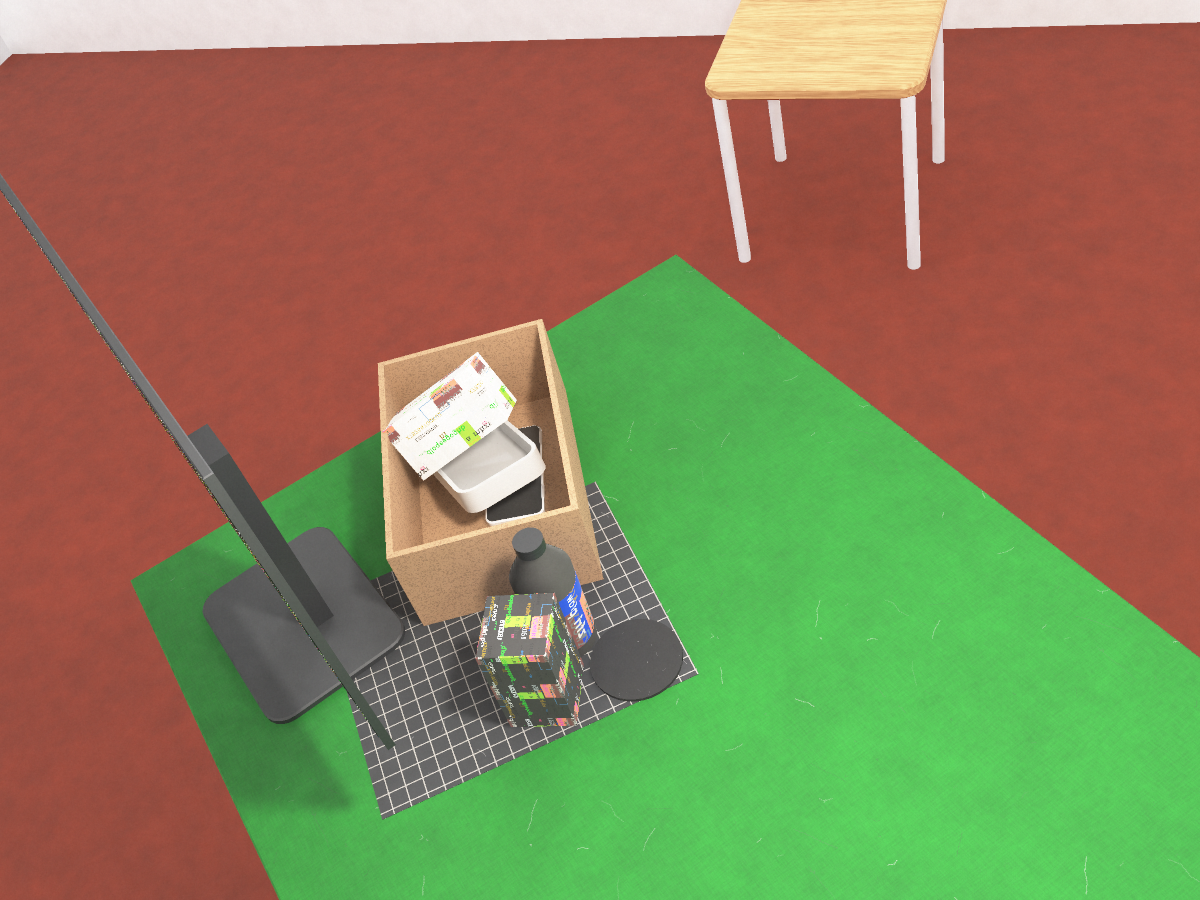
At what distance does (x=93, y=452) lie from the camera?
9.472ft

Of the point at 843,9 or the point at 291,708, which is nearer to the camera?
the point at 291,708

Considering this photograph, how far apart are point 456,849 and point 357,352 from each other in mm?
1920

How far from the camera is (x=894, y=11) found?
2562 mm

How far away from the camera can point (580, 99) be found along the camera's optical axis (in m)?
3.459

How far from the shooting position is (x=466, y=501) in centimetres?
134.9

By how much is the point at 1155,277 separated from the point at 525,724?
6.209 ft

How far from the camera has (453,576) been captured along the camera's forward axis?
4.222ft

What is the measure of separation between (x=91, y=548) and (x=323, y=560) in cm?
147.9

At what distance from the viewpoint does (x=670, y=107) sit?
10.947 ft

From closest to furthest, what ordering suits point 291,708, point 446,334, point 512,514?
point 291,708 < point 512,514 < point 446,334

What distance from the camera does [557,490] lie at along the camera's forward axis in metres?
1.424

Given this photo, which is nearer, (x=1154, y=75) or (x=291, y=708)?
(x=291, y=708)

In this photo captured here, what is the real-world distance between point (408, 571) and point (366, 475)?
273 millimetres

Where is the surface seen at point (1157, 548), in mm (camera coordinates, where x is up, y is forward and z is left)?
(-168, 2118, -949)

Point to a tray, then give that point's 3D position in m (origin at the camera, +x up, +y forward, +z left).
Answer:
(492,468), at (-0.021, 1.417, 0.122)

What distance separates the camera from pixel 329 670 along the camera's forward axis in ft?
4.305

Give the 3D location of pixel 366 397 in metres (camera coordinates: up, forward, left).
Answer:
(0.119, 2.812, 0.527)

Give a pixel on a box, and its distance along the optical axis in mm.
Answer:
[450, 416], 1363 mm
